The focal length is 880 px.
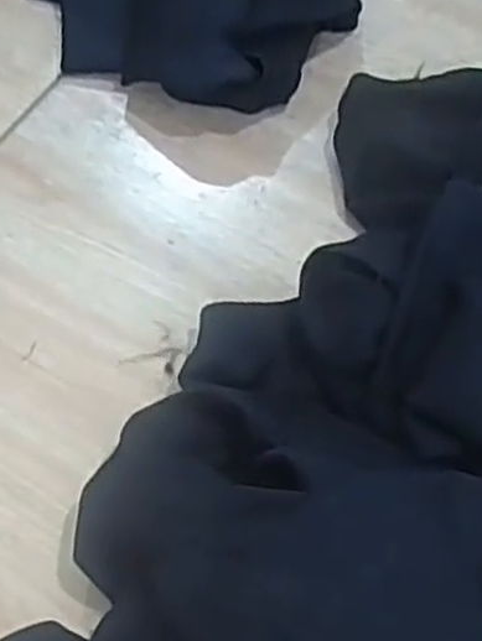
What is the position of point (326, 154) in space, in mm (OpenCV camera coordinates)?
(62, -118, 653)

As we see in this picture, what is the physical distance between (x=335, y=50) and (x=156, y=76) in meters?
0.140

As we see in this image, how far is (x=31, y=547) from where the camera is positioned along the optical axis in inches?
20.31

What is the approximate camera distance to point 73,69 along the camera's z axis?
27.53 inches

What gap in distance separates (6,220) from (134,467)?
23.3 cm

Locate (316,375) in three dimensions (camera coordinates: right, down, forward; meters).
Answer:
(0.046, 0.034, 0.533)

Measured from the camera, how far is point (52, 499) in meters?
0.532

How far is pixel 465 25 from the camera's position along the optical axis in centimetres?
71.2

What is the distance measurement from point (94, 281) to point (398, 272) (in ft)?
0.702

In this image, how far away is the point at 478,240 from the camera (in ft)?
1.666

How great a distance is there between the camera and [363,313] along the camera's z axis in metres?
0.517

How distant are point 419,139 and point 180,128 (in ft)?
0.584

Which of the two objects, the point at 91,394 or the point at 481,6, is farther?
the point at 481,6

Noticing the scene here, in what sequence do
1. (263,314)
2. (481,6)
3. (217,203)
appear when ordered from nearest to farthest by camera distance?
1. (263,314)
2. (217,203)
3. (481,6)

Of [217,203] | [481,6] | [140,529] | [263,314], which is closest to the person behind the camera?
[140,529]

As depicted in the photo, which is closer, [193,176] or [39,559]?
[39,559]

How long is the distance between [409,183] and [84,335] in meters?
0.236

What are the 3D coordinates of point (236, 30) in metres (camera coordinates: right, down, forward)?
(-0.003, -0.203, 0.653)

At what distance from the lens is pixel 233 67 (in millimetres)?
661

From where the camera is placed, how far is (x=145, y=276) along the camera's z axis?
61.2cm

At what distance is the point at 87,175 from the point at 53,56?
115 mm

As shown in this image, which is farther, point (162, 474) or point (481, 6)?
point (481, 6)

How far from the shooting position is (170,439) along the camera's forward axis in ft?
1.636
